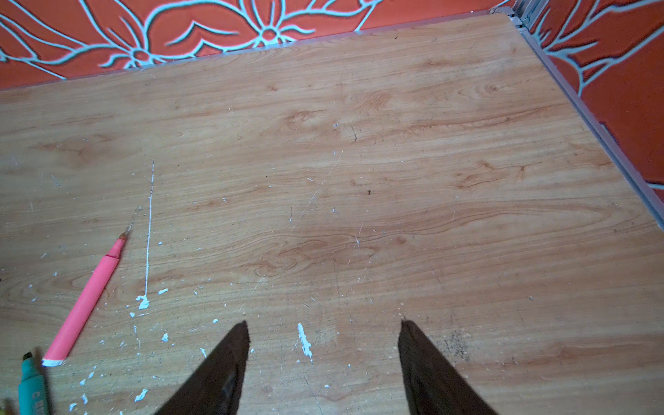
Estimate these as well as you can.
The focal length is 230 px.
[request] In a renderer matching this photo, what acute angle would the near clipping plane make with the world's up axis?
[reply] 67 deg.
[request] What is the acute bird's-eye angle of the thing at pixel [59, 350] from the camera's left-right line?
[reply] 77 deg.
